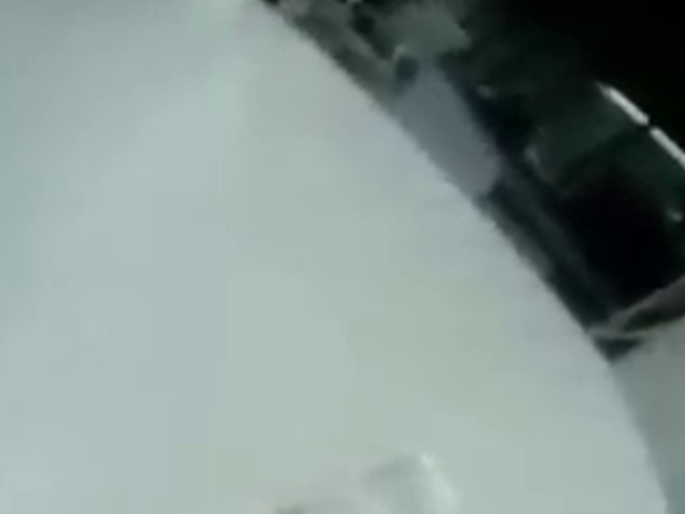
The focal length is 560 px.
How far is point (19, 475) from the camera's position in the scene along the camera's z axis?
0.10 m

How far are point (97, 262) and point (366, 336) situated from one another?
0.454ft

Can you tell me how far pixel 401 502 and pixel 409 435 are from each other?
4.0 cm

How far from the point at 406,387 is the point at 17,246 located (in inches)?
7.24

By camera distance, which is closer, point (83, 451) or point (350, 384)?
point (83, 451)

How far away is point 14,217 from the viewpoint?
0.472 ft

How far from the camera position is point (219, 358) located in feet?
0.57

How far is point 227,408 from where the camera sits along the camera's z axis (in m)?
0.16

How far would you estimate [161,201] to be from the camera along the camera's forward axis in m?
0.21

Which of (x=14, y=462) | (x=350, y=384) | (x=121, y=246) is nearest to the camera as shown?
(x=14, y=462)

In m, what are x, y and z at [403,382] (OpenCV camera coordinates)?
(0.029, 0.059, 0.260)

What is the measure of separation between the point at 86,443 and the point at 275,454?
0.209 feet

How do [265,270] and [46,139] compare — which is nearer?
[46,139]

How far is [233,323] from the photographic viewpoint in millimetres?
191

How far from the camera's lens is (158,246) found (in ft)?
0.61

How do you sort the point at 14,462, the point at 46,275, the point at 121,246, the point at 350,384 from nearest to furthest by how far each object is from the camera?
the point at 14,462 < the point at 46,275 < the point at 121,246 < the point at 350,384

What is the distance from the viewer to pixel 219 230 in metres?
0.22

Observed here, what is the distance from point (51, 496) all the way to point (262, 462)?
0.07 metres

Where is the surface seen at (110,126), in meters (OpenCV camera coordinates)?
(-0.093, -0.057, 0.212)

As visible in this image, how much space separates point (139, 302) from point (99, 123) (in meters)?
0.09

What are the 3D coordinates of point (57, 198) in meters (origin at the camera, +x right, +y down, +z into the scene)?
(-0.090, -0.023, 0.162)

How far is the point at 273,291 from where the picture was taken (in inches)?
8.80
